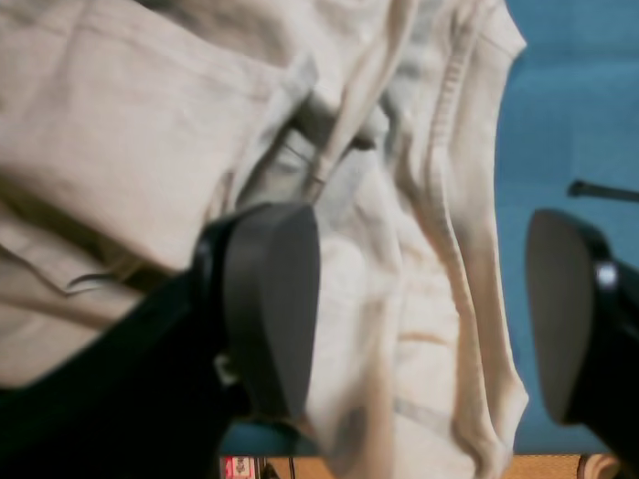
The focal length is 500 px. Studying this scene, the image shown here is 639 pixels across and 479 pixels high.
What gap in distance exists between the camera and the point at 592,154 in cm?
19.9

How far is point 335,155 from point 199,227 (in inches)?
2.23

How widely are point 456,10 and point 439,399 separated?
6.40 inches

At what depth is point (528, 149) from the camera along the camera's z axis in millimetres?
206

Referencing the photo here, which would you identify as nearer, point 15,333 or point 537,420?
point 537,420

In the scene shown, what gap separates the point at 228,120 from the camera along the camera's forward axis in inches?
8.03

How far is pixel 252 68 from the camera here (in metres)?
0.207

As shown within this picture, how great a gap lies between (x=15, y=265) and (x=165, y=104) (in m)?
0.110

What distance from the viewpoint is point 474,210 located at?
0.193 meters

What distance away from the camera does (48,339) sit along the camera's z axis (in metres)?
0.245

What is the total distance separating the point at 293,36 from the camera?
0.205 meters

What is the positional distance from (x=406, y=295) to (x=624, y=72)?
0.135 meters

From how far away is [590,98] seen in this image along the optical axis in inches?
7.93

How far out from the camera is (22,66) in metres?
0.234

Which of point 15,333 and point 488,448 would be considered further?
point 15,333

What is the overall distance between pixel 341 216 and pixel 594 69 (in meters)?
0.127

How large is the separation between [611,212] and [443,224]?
0.073 meters

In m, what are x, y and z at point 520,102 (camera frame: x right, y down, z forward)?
(0.087, -0.060, 0.208)

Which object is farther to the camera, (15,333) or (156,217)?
(15,333)

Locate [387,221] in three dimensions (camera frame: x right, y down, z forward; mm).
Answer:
(29, -7, 209)

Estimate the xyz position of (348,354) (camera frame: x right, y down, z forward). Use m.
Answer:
(0.012, 0.046, 0.199)
